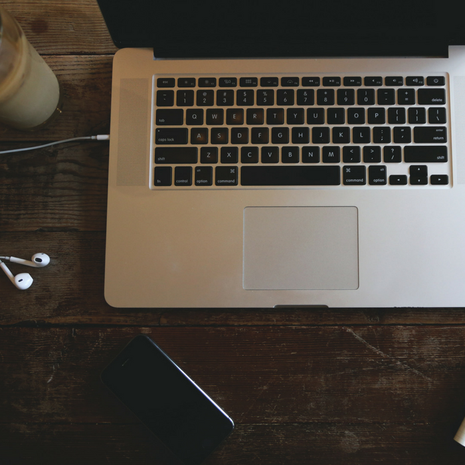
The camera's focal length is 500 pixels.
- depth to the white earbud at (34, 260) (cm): 47.7
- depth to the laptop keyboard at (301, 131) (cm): 46.8
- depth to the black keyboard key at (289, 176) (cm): 46.4
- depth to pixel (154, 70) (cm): 47.7
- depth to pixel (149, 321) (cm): 48.1
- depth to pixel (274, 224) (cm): 46.2
